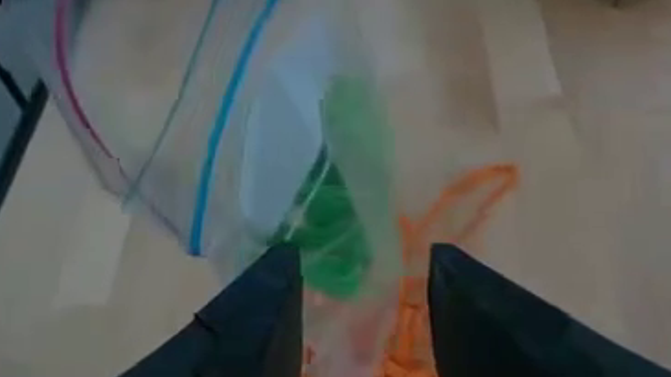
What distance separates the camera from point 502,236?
35.4 centimetres

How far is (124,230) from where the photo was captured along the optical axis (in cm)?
41.2

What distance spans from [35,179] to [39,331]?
0.14 meters

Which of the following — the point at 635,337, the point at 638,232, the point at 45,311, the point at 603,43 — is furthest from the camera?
the point at 603,43

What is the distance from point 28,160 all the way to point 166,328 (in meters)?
0.22

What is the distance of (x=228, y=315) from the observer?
74 millimetres

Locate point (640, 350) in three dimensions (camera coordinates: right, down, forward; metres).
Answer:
(0.150, 0.080, 0.305)

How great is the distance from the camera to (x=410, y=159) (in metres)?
0.40

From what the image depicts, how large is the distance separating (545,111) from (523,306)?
34.9 centimetres

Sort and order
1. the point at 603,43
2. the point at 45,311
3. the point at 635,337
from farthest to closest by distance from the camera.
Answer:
the point at 603,43 → the point at 45,311 → the point at 635,337

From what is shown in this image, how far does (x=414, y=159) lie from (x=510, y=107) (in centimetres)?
7.5

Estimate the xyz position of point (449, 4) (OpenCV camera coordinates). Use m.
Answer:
(0.091, -0.149, 0.481)

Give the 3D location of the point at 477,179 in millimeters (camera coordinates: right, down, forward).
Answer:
(88, -6, 380)

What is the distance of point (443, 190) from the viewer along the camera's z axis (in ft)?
1.25

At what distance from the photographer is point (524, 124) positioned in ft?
1.31

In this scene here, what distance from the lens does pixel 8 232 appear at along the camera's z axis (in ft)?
1.42

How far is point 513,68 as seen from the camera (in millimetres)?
428

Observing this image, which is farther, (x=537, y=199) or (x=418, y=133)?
(x=418, y=133)

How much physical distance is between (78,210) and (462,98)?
29.1 cm

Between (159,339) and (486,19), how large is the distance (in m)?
0.33

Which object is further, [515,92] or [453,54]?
[453,54]

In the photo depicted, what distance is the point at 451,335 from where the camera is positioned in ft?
0.29

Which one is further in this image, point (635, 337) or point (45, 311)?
point (45, 311)
